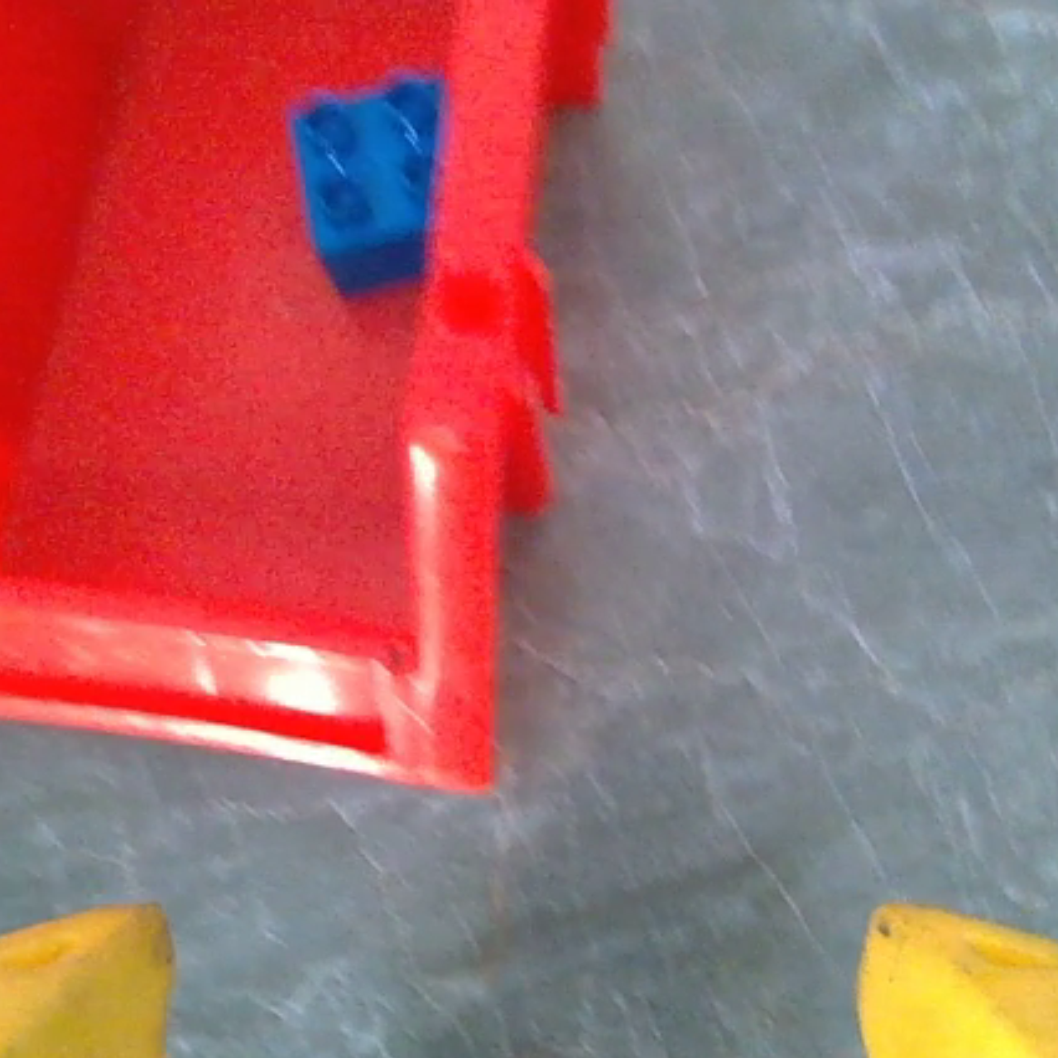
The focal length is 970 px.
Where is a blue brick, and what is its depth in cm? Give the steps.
Pixel: (363, 147)
Endpoints: (362, 94), (399, 279)
Size in the image = sqrt((399 - 362)^2 + (279 - 94)^2) = 189 px
Actual size ≈ 3.5 cm
Distance = focal length * actual size / size in the image = 970 * 3.5 / 189 = 18.0 cm
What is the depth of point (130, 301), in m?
0.205
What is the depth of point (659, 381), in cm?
19.2
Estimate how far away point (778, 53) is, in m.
0.204
